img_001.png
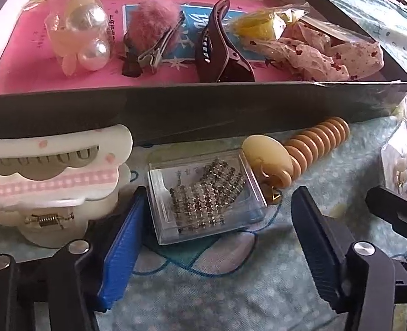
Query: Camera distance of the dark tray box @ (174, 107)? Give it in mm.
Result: 116 millimeters
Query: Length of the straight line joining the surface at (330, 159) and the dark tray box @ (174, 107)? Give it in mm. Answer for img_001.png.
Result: 95 millimeters
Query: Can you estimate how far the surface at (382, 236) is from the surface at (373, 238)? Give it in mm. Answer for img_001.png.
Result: 9 millimeters
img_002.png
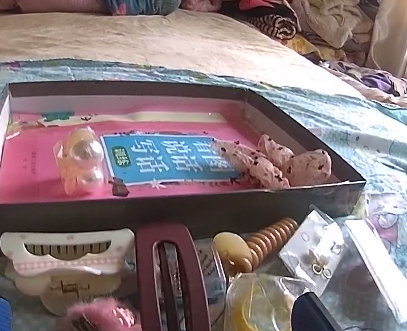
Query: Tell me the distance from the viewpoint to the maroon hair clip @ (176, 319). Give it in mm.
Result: 151 millimeters
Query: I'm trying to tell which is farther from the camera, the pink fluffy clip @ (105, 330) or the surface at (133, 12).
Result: the surface at (133, 12)
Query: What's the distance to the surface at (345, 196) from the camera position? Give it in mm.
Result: 279 millimeters
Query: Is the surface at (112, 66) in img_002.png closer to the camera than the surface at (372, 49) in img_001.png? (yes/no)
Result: no
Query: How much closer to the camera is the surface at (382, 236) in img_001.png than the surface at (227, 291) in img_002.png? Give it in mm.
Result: 55 millimeters
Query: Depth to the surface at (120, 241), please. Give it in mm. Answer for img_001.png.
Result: 85 millimeters
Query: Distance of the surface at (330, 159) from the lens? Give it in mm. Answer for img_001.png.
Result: 152 millimeters
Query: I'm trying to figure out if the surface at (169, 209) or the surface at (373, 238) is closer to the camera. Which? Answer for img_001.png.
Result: the surface at (169, 209)
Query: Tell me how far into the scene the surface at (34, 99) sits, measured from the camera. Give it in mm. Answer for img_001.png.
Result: 91 millimeters
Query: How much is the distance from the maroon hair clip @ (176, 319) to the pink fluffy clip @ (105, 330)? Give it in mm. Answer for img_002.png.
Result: 34 millimeters
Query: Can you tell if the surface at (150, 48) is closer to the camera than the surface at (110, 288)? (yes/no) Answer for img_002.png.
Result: no
